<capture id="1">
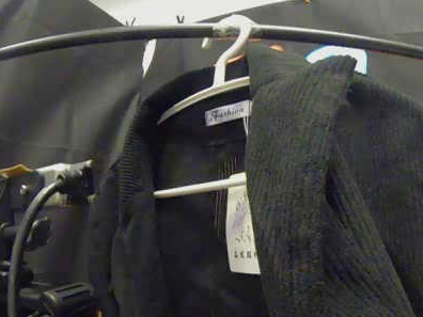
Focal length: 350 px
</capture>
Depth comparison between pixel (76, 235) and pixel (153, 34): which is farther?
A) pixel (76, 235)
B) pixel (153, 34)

A) pixel (76, 235)

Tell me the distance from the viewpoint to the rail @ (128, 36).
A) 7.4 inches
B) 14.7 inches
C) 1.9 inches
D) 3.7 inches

B) 14.7 inches

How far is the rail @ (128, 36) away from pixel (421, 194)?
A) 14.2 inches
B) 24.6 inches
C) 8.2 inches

A) 14.2 inches

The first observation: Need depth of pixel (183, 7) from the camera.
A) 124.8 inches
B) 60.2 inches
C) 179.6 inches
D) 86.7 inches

B) 60.2 inches

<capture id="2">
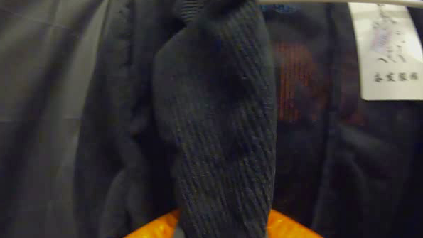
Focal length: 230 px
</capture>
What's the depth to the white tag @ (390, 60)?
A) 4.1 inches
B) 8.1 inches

A) 4.1 inches

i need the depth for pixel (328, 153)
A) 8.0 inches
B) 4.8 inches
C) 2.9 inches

B) 4.8 inches

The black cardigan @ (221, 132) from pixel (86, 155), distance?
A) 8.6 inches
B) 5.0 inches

B) 5.0 inches

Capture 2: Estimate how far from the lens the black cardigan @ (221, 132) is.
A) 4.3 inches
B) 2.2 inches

A) 4.3 inches

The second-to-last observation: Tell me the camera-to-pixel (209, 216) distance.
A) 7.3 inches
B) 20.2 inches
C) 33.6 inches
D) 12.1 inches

D) 12.1 inches

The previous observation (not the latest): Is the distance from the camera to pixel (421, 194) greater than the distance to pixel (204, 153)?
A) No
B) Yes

A) No

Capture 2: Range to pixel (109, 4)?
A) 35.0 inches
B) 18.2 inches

A) 35.0 inches

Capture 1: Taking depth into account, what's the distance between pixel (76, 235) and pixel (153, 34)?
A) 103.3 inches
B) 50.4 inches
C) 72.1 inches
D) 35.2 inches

D) 35.2 inches

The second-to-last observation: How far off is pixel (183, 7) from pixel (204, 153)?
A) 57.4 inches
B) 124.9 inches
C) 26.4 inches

A) 57.4 inches

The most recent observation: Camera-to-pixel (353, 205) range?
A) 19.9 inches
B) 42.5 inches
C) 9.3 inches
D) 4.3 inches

D) 4.3 inches

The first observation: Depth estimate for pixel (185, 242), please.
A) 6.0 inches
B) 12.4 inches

B) 12.4 inches

